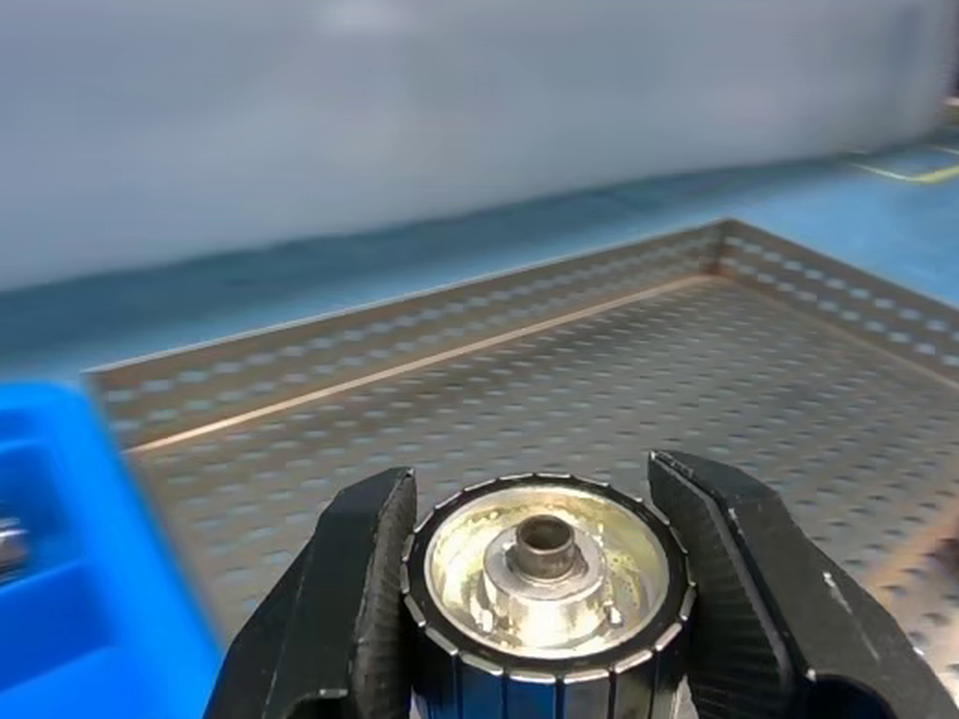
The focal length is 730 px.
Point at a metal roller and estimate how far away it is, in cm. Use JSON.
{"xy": [546, 587], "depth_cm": 7.9}
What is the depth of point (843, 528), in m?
0.308
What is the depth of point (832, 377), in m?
0.412
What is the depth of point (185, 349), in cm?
31.9
